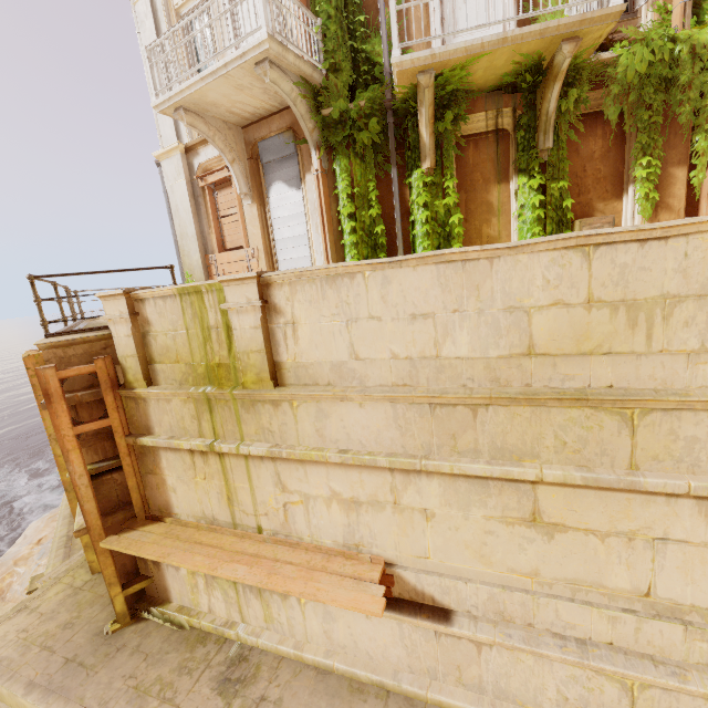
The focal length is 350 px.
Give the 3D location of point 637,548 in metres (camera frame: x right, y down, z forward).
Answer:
(2.93, 2.00, 3.65)

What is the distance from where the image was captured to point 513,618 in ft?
14.0

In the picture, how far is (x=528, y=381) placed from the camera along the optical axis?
12.3ft

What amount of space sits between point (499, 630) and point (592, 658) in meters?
0.93

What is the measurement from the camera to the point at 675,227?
301 cm

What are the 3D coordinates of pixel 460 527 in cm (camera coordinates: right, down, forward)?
(130, 210, 430)

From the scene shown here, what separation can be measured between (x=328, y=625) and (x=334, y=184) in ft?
27.9

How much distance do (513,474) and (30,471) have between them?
28.5 m

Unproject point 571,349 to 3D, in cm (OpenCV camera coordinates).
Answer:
(217, -5, 353)

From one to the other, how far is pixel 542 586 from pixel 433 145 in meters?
7.91

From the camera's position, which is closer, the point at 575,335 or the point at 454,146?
the point at 575,335

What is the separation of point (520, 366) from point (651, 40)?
740 cm

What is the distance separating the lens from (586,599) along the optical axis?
13.0 ft

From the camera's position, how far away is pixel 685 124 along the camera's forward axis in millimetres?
6664

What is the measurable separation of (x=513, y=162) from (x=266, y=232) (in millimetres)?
6350

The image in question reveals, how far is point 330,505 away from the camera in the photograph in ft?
16.1

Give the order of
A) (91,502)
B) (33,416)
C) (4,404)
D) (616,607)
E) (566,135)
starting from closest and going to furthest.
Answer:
(616,607), (91,502), (566,135), (33,416), (4,404)

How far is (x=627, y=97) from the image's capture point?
6.81m

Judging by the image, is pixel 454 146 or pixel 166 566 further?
pixel 454 146

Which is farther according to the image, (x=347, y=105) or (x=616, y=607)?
(x=347, y=105)

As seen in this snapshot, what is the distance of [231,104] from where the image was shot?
8.07 m

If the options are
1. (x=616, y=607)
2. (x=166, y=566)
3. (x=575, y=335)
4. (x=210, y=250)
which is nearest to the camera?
(x=575, y=335)

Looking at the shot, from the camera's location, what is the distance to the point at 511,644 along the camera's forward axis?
4.10m
